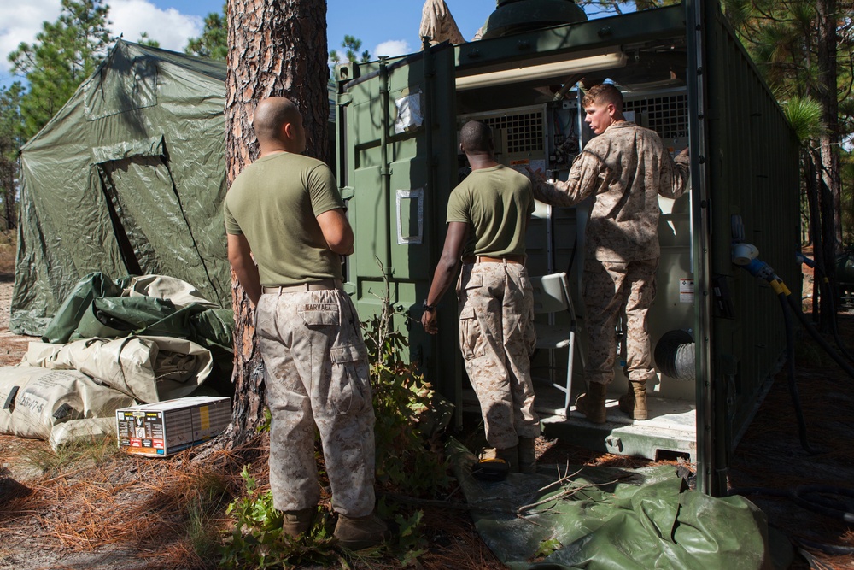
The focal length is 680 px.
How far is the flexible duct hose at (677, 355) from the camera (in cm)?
409.4
